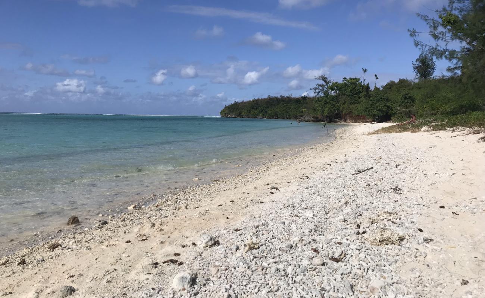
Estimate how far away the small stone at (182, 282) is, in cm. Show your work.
Edges: (172, 281), (192, 281)
Physical span ≈ 24.9 cm
Span in pixels = 192 - 172 = 20 px
Focal length ≈ 290 px
Distance from the camera = focal length * physical span / span in pixels = 290 * 24.9 / 20 = 361.1 cm
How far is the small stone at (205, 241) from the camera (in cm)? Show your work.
Edges: (197, 241), (216, 241)
Physical span ≈ 28.6 cm
Span in pixels = 216 - 197 = 19 px
Distance from the camera = focal length * physical span / span in pixels = 290 * 28.6 / 19 = 436.5 cm
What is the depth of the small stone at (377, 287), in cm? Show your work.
Edges: (369, 289), (384, 282)
Physical span ≈ 18.7 cm
Span in pixels = sqrt((384 - 369)^2 + (289 - 282)^2) = 17 px
Distance from the camera = focal length * physical span / span in pixels = 290 * 18.7 / 17 = 319.0 cm
